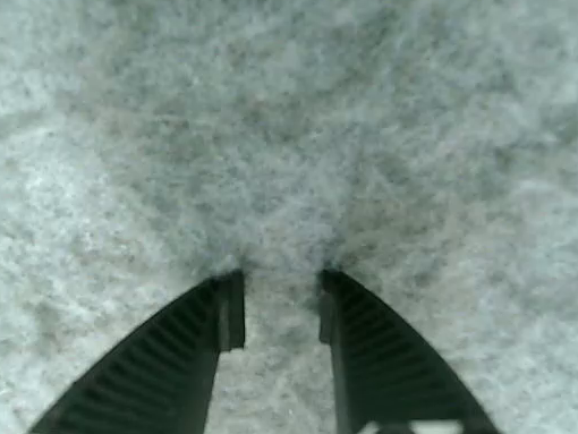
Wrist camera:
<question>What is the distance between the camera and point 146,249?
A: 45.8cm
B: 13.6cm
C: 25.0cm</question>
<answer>B</answer>
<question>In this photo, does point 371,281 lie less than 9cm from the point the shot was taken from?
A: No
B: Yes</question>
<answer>A</answer>
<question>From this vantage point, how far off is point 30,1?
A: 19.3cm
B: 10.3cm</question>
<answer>B</answer>
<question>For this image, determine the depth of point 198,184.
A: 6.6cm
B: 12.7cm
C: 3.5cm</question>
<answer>B</answer>
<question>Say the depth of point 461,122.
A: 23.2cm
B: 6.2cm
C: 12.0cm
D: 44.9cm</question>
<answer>C</answer>
